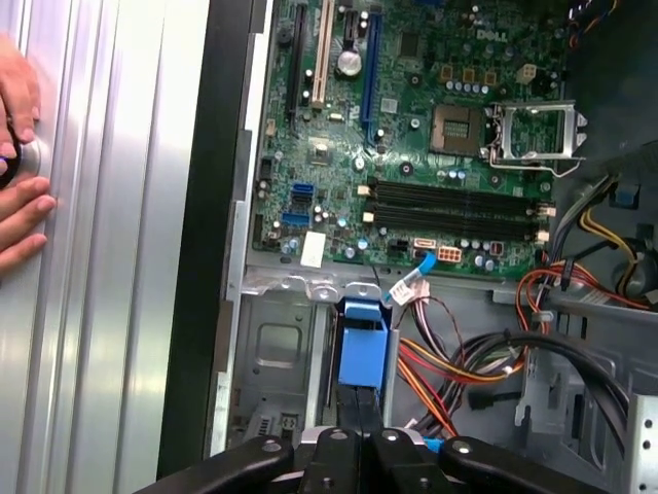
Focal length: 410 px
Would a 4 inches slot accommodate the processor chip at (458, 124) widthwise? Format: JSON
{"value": true}
